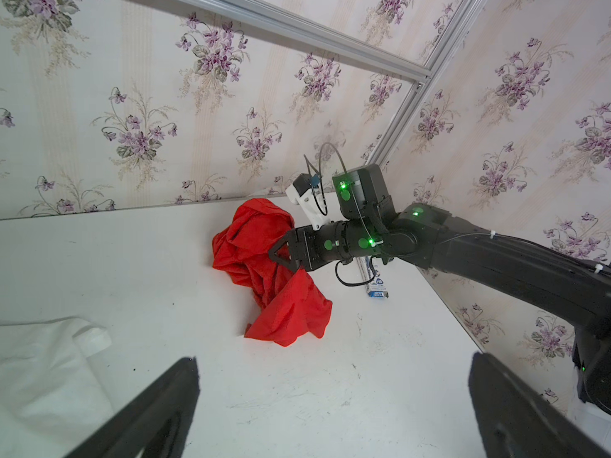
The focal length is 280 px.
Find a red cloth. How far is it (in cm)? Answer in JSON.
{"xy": [296, 309], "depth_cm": 45.8}
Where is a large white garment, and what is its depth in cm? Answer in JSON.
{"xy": [25, 397], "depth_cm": 28.2}
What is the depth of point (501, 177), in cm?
71.0
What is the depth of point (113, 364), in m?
0.376
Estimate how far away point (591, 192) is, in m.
0.594
